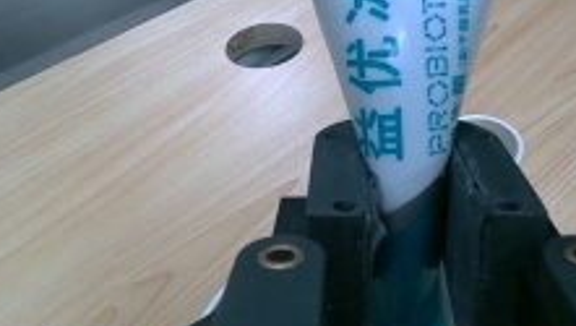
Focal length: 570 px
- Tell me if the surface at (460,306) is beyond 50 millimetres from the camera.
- yes
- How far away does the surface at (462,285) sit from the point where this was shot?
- approximately 84 millimetres
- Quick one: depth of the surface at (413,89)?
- approximately 80 millimetres
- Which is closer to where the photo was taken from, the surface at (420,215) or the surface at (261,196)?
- the surface at (420,215)
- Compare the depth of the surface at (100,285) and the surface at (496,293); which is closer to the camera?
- the surface at (496,293)
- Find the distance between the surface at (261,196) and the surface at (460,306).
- approximately 191 millimetres
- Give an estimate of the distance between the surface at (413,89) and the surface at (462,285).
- approximately 30 millimetres
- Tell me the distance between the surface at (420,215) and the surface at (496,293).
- approximately 18 millimetres
